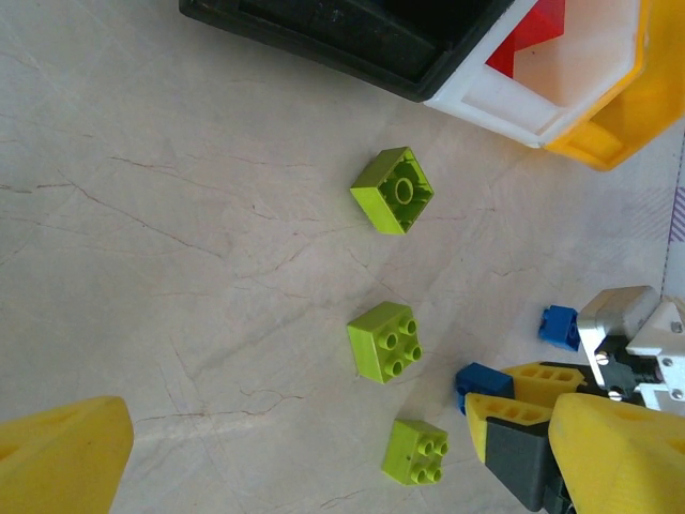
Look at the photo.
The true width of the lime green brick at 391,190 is 3.6 centimeters.
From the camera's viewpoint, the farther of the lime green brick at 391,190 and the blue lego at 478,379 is the blue lego.
